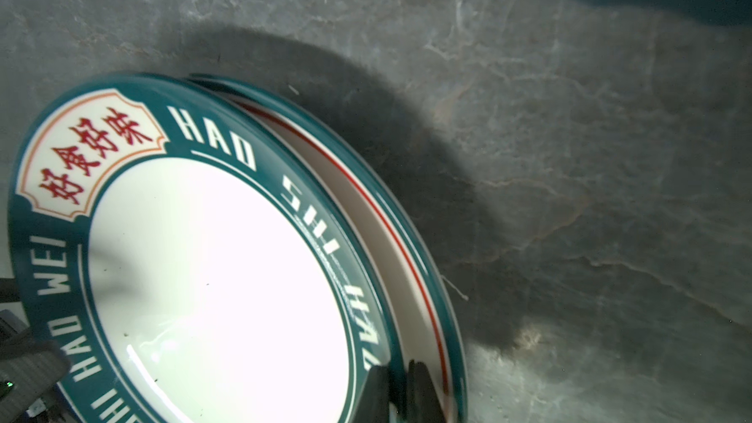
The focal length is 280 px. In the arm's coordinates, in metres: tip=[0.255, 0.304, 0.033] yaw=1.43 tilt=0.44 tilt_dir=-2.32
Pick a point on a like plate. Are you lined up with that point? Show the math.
Like plate: at (420, 280)
Where the gripper would land: (412, 334)
Error right in the image ≈ 0.010 m
Error up in the image ≈ 0.035 m
Image right, in the arm's axes = (cos(yaw), sin(yaw)) = (cos(1.43), sin(1.43)) = (0.140, 0.990)
Image up, in the arm's axes = (-sin(yaw), cos(yaw)) = (-0.990, 0.140)
Move = error right * image right + error up * image up = 0.010 * (0.140, 0.990) + 0.035 * (-0.990, 0.140) = (-0.033, 0.015) m
New position = tip + move = (0.255, 0.304) + (-0.033, 0.015) = (0.222, 0.319) m
Distance to move = sqrt((-0.033)^2 + 0.015^2) = 0.036 m
Lined up (within 0.02 m)? 0.036 >= 0.02, so no
